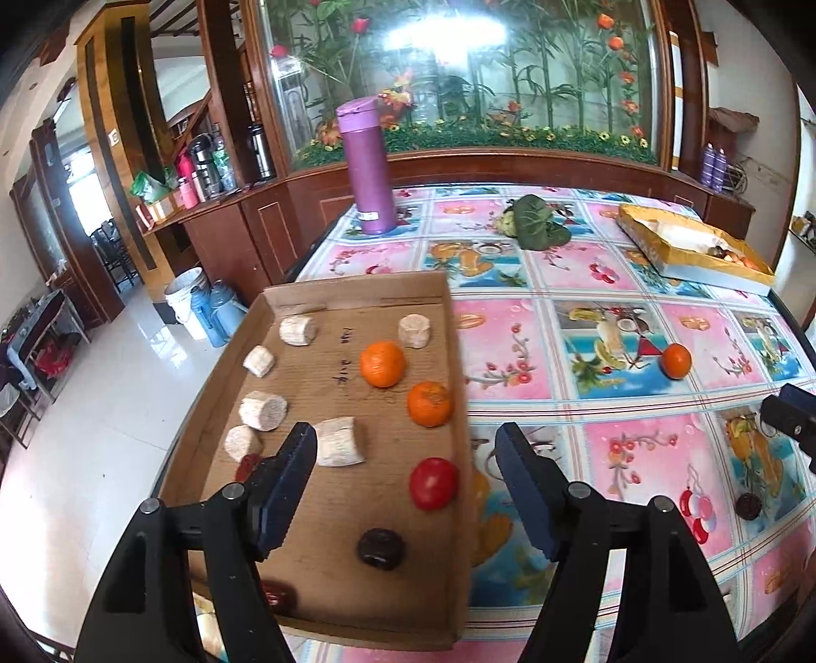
If this photo were flipped upside down, would the orange near (381, 360) appear above the purple cylinder near (358, 118)?
1) yes
2) no
Answer: 1) yes
Which of the purple cylinder near (358, 118) or the orange near (381, 360) sits with a smaller gap to the image's upper border?
1) the orange
2) the purple cylinder
Answer: 2) the purple cylinder
Suppose a leash fixed at the camera lets a toy go as far as the purple cylinder near (358, 118) at most. Could the toy get to the orange near (381, 360)?
1) no
2) yes
Answer: 2) yes
